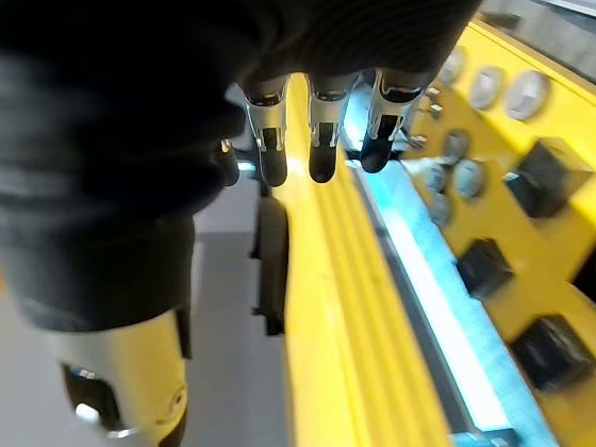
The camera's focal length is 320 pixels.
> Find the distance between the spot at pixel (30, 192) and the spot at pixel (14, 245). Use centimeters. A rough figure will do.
I'd say 1 cm.
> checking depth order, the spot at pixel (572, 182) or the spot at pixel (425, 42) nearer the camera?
Pretty sure it's the spot at pixel (425, 42).
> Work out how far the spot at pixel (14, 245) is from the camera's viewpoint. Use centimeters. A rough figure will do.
Looks like 5 cm.
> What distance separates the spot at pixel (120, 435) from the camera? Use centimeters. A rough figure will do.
Somewhere near 7 cm.
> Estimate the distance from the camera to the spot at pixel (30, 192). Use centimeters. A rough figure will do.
4 cm.
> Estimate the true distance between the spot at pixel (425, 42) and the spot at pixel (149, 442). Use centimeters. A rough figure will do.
11 cm
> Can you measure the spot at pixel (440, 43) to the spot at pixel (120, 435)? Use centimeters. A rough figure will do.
roughly 11 cm
